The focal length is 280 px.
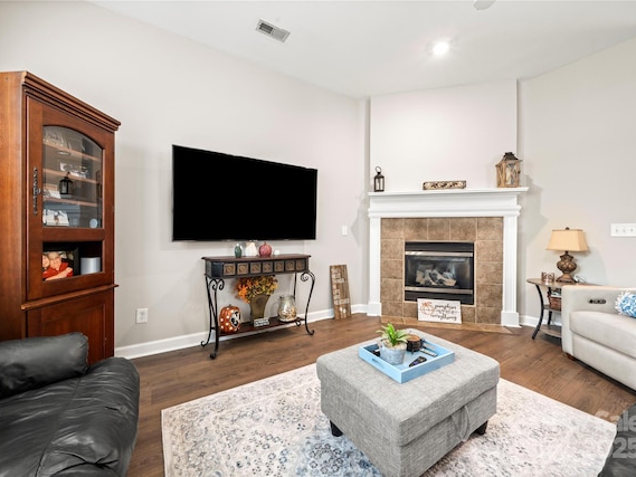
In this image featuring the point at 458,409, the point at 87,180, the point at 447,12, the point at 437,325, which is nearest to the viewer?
the point at 458,409

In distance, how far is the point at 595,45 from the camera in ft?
9.45

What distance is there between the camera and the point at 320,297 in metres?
3.61

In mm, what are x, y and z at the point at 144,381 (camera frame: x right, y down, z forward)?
(-1298, 1071, 2053)

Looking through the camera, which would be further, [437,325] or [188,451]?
[437,325]

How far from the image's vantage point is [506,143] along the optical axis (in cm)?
346

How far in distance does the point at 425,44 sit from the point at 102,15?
2.88 metres

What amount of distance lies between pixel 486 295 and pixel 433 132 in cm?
214

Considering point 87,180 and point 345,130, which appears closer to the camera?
point 87,180

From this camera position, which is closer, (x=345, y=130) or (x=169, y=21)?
(x=169, y=21)

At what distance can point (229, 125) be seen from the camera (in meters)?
2.90

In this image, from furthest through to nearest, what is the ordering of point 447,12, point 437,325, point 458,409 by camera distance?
point 437,325 → point 447,12 → point 458,409

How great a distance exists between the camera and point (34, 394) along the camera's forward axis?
3.65 feet

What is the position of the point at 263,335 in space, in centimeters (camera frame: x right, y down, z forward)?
(-60, 105, 301)

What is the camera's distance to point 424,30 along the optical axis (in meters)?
2.60

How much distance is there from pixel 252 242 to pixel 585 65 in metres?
4.02

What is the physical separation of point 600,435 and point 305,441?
162 cm

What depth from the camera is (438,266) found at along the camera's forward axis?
3.72 meters

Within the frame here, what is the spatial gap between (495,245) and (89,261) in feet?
13.2

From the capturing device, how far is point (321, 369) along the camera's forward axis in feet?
4.99

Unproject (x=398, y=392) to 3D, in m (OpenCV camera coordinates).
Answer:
(0.35, 0.68, 1.24)

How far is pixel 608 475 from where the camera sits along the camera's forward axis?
681mm

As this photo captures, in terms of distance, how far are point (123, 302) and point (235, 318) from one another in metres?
0.96
